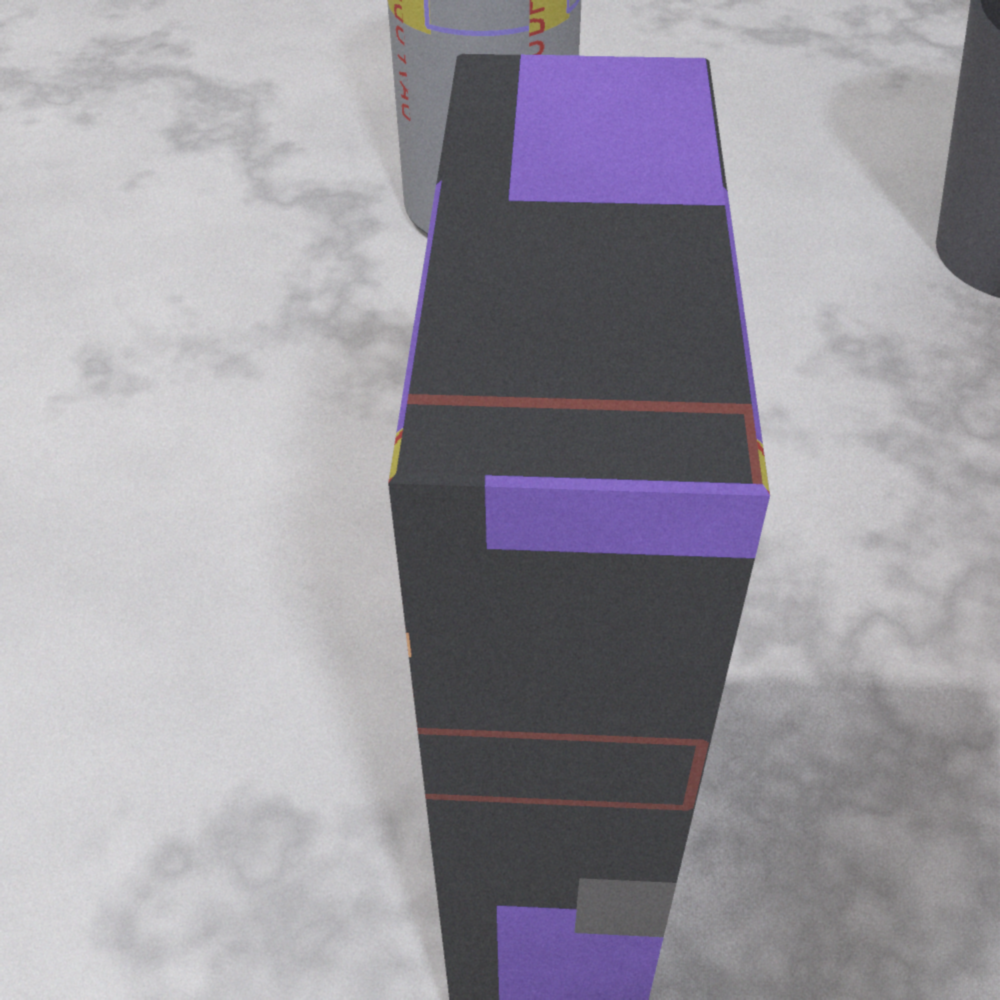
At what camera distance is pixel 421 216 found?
436 millimetres

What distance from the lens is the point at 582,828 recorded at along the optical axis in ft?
0.569

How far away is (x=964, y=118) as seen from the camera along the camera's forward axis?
388mm

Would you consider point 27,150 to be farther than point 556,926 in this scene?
Yes

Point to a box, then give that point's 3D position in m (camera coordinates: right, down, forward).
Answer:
(572, 511), at (0.008, 0.001, 0.121)

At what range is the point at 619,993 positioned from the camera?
223 mm

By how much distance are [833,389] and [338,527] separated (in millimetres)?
169

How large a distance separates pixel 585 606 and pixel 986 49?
0.312m

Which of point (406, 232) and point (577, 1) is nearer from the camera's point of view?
point (577, 1)

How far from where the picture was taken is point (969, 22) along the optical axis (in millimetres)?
374

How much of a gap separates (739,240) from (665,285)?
319 mm

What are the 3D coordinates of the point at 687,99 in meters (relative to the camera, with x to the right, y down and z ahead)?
(0.027, -0.058, 0.169)

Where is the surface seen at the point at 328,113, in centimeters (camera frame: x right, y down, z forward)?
(-7.5, -16.9, 50.7)

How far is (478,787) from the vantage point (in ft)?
0.544

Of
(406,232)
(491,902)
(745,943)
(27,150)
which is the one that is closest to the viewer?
(491,902)

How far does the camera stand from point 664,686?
0.473 feet

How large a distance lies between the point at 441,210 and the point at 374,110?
38.5cm

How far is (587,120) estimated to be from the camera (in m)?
0.165
